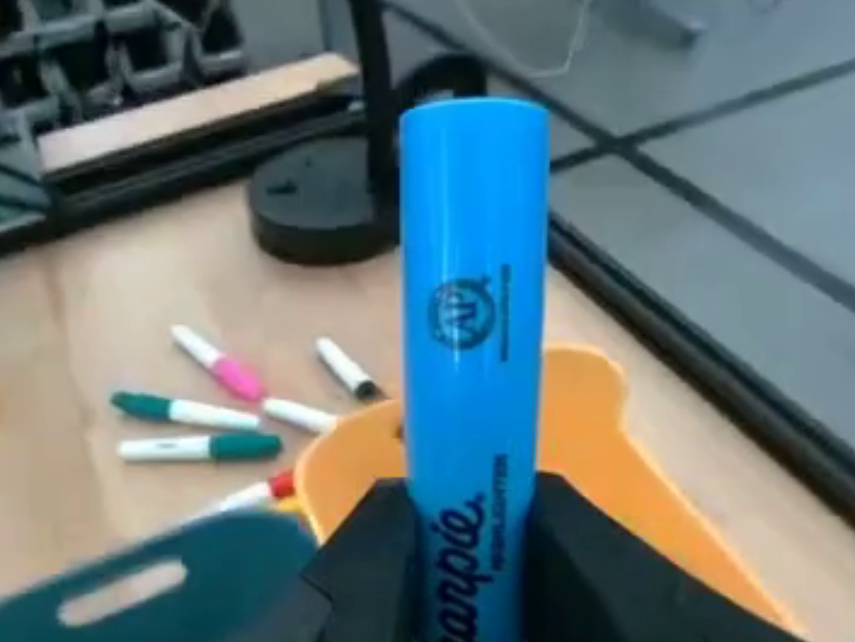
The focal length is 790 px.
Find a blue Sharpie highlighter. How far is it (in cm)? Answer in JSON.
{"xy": [471, 371], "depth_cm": 8.7}
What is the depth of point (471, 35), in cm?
320.8
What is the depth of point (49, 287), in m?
0.547
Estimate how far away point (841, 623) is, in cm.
31.9
